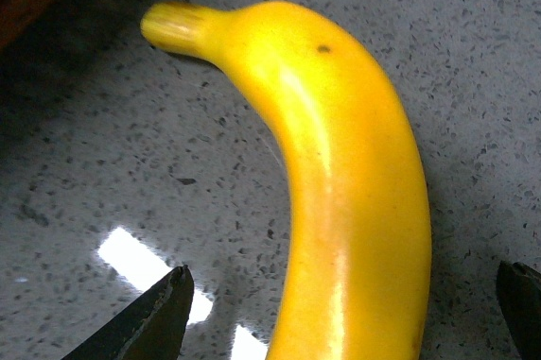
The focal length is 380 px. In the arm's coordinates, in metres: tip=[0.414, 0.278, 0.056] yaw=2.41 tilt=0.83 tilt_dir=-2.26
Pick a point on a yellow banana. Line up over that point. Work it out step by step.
Yellow banana: at (331, 195)
Spot straight below the gripper: (332, 274)
Error right in the picture ≈ -0.001 m
Error up in the picture ≈ 0.018 m
Picture right, in the arm's axes = (cos(yaw), sin(yaw)) = (cos(2.41), sin(2.41)) = (-0.744, 0.668)
Picture up, in the arm's axes = (-sin(yaw), cos(yaw)) = (-0.668, -0.744)
Move = error right × picture right + error up × picture up = -0.001 × (-0.744, 0.668) + 0.018 × (-0.668, -0.744) = (-0.011, -0.014) m
New position = tip + move = (0.414, 0.278) + (-0.011, -0.014) = (0.403, 0.264) m
Length of the move = √((-0.011)² + (-0.014)²) = 0.018 m
Lined up before the move (within 0.02 m)? 0.018 < 0.02, so yes
